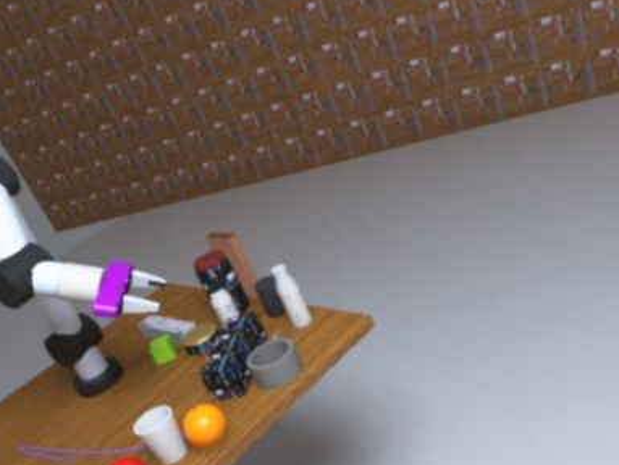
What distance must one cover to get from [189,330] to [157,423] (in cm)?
37.4

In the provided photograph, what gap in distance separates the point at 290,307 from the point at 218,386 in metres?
0.232

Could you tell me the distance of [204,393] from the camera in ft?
4.121

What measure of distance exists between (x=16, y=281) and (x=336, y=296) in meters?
1.915

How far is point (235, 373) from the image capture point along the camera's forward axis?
3.857ft

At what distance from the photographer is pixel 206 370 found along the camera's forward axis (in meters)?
1.191

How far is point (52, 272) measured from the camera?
3.761 ft

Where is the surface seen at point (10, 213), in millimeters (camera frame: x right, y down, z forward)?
(-556, -33, 1215)

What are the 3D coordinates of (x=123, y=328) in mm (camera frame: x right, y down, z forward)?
(-496, 257, 1715)

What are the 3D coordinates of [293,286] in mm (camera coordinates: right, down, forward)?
(-34, 112, 1320)

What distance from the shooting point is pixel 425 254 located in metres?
2.950

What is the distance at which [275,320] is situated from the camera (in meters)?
1.420

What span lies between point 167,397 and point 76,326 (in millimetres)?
272

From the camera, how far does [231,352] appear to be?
1.214 metres

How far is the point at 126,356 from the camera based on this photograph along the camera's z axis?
155.1 cm

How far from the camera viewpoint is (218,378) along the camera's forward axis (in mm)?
1182
